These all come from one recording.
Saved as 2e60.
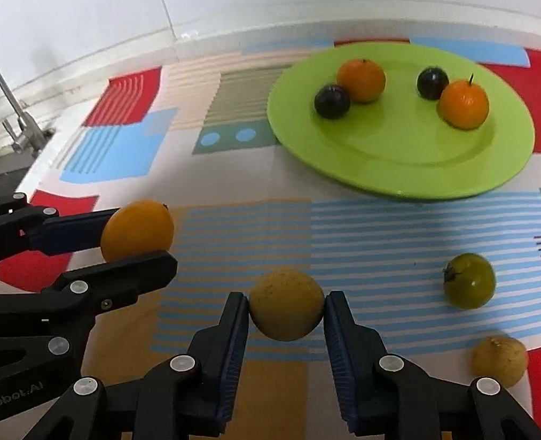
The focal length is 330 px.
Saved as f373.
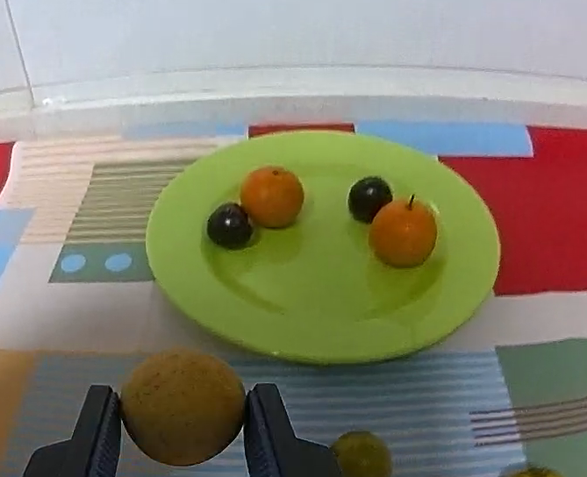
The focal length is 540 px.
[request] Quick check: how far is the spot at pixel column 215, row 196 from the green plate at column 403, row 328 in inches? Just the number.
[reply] 6.3
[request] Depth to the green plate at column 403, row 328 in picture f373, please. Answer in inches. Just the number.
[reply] 10.8
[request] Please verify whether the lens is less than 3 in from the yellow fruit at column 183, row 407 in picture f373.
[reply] No
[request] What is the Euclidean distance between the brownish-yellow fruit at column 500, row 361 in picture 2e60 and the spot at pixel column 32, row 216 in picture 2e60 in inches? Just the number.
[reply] 8.6
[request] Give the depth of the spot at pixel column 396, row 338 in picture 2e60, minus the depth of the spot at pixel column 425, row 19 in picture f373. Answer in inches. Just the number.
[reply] -10.2
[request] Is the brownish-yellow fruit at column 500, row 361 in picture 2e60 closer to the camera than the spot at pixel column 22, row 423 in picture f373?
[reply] Yes
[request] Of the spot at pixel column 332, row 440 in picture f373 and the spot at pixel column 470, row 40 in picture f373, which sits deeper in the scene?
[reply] spot at pixel column 470, row 40 in picture f373
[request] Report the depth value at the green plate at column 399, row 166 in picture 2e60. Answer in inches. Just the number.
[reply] 7.8
